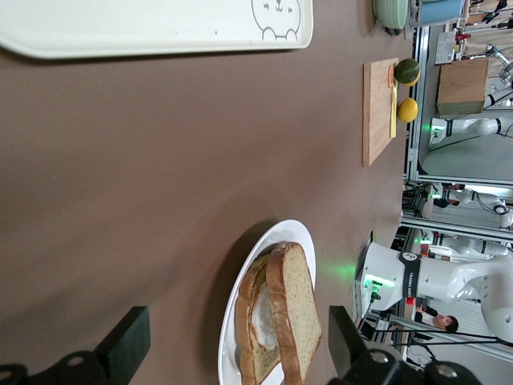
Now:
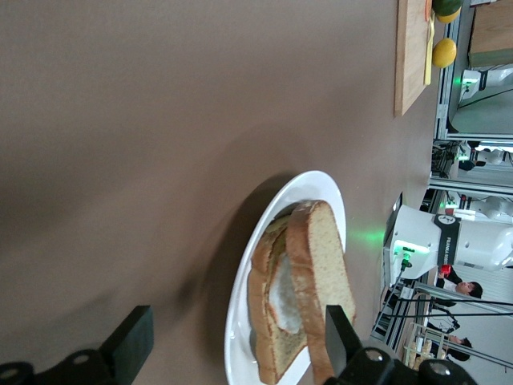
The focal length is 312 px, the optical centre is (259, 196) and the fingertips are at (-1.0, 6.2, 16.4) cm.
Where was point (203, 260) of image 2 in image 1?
[201, 293]
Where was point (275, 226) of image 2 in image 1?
[258, 262]
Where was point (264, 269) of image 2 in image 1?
[248, 296]
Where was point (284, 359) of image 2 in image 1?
[262, 370]
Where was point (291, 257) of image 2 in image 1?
[269, 287]
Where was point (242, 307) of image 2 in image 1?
[230, 328]
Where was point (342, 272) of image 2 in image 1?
[310, 300]
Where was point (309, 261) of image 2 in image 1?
[282, 289]
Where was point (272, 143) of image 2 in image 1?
[258, 198]
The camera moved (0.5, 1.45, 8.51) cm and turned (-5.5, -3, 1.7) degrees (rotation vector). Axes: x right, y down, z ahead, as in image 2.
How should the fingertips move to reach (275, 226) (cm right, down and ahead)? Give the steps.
Match in image 1: (258, 262)
Lens distortion: small
Without the rotation = (258, 262) rotated by (5.5, 3, -1.7) degrees = (276, 231)
Parallax in y = 231 - 226 = 5 px, too small to triangulate
Estimated depth ≈ 26.9 cm
Right of the camera = (x - centre x) * depth / focal length = (275 - 259) * 26.9 / 312 = 1.4 cm
Down from the camera = (y - centre y) * depth / focal length = (226 - 196) * 26.9 / 312 = 2.6 cm
From the fingertips = (right, down, depth) - fingertips = (1.4, 2.6, 26.9) - (-1.0, 6.2, 16.4) = (2.4, -3.6, 10.5) cm
Between the fingers? no
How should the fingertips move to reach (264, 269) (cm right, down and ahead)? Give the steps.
Match in image 1: (248, 296)
Lens distortion: small
Without the rotation = (248, 296) rotated by (5.5, 3, -1.7) degrees = (267, 264)
Parallax in y = 264 - 269 = -5 px, too small to triangulate
Estimated depth ≈ 24.3 cm
Right of the camera = (x - centre x) * depth / focal length = (264 - 259) * 24.3 / 312 = 0.4 cm
Down from the camera = (y - centre y) * depth / focal length = (269 - 196) * 24.3 / 312 = 5.7 cm
From the fingertips = (right, down, depth) - fingertips = (0.4, 5.7, 24.3) - (-1.0, 6.2, 16.4) = (1.4, -0.5, 7.9) cm
Between the fingers? no
